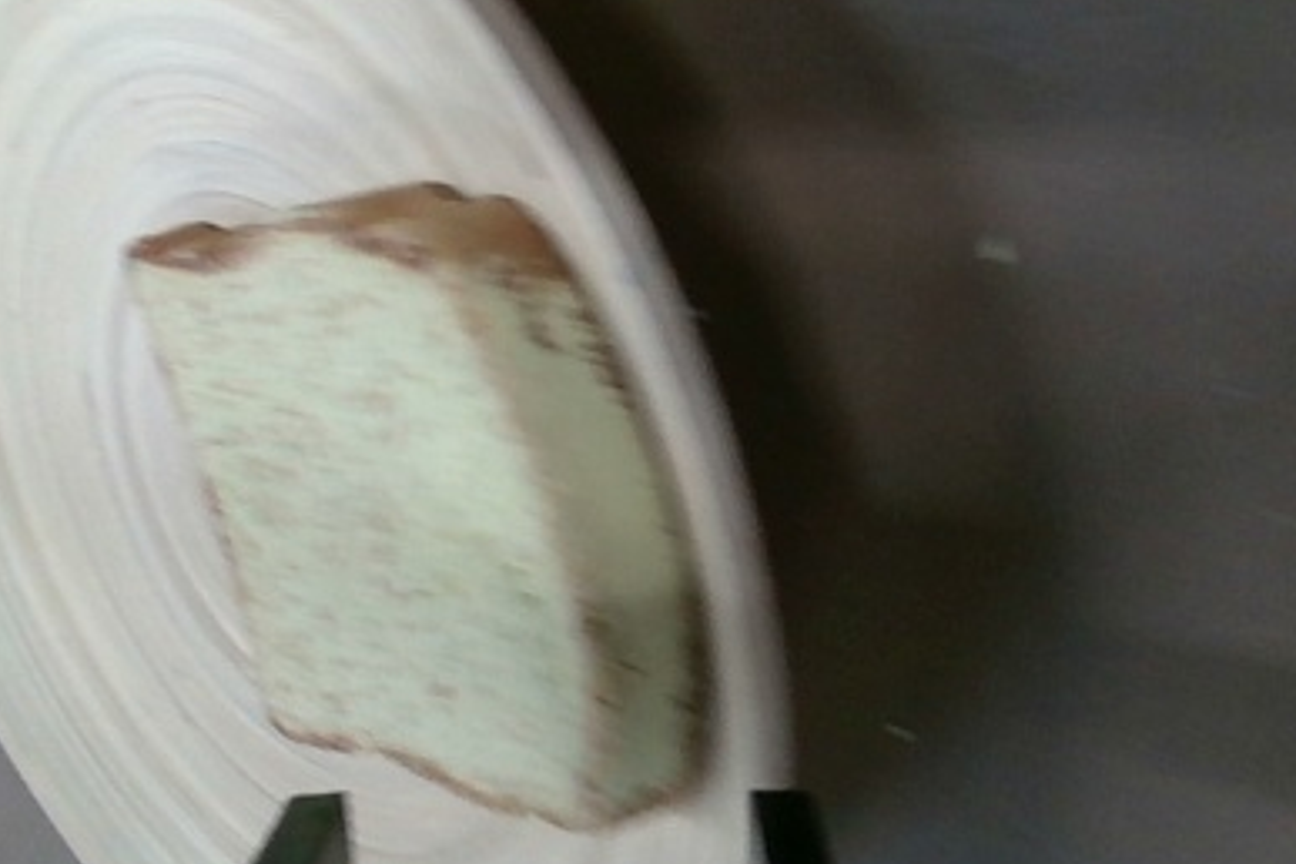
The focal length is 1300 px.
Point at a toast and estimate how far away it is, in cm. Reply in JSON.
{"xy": [443, 547], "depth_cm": 21.8}
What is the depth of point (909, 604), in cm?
21.7
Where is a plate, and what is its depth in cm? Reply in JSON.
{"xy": [55, 78], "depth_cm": 28.9}
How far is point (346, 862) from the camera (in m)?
0.158
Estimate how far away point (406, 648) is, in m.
0.239
